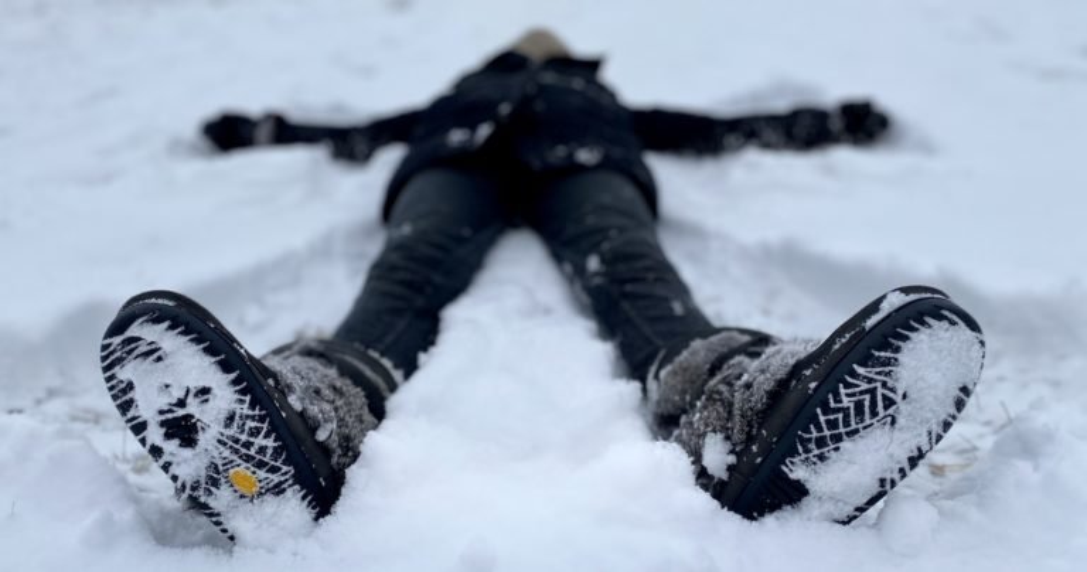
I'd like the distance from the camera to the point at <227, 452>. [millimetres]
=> about 787 millimetres
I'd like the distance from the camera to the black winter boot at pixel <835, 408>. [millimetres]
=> about 780 millimetres
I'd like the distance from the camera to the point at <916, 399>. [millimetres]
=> about 782 millimetres
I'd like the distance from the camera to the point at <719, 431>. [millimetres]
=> about 857 millimetres
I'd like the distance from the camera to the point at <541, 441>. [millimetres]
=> about 958 millimetres
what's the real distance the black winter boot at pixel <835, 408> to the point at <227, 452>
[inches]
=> about 18.6 inches
